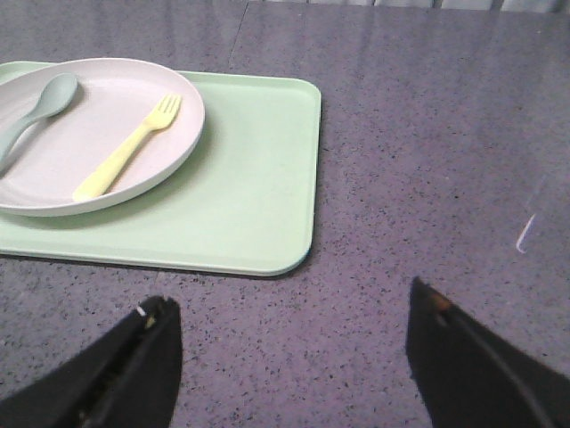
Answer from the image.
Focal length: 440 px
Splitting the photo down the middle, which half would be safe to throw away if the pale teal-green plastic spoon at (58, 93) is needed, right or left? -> Right.
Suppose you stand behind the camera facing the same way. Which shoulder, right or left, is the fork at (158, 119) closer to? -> Left.
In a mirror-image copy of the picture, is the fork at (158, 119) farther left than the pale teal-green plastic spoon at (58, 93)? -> Yes.
